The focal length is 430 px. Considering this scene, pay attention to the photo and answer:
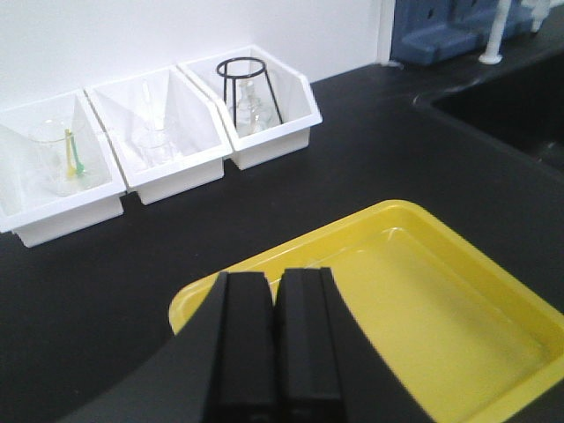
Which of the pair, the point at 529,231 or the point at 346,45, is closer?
the point at 529,231

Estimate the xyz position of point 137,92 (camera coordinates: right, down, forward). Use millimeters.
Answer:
(-235, -174, 751)

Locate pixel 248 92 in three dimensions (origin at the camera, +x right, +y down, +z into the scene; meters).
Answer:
(-0.043, -0.170, 0.726)

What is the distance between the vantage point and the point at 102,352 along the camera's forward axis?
0.457 meters

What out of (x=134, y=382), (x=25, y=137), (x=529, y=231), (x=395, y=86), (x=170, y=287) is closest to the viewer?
(x=134, y=382)

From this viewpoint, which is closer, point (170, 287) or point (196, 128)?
point (170, 287)

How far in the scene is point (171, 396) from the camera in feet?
0.226

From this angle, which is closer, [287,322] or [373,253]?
[287,322]

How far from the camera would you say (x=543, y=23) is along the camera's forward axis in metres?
1.084

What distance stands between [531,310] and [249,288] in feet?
1.388

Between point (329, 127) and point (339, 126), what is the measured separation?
1.9 centimetres

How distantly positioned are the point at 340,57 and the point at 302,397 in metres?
0.940

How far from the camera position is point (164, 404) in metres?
0.067

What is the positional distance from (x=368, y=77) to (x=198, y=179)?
478 mm

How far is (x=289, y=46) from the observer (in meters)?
0.867

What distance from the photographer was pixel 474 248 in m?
0.494

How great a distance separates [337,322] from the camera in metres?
0.092

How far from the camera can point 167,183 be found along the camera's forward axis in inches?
25.02

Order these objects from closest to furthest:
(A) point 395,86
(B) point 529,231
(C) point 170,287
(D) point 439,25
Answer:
(C) point 170,287 → (B) point 529,231 → (A) point 395,86 → (D) point 439,25

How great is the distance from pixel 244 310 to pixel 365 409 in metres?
0.038

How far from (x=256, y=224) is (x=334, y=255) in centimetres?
12.0

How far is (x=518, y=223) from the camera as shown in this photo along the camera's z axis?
567 mm

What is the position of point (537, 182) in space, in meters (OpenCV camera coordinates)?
(0.374, -0.016, 0.628)
